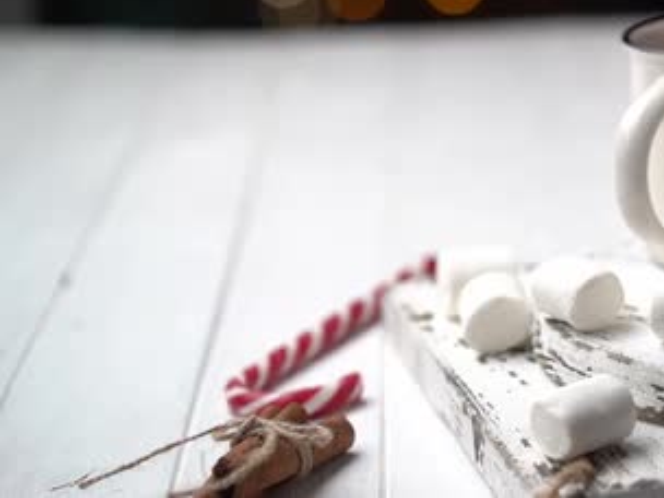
I need to know which is nearer the camera, the marshmallow on table at pixel (582, 418) or the red and white candy cane at pixel (309, 350). -> Should be the marshmallow on table.
I'm trying to figure out if the spot at (162, 228) or the spot at (309, 359) is closer to the camera. Which? -> The spot at (309, 359), by the look of it.
depth from camera for the spot at (252, 287)
Report lengths in mm. No need to be exact. -> Its depth is about 923 millimeters.
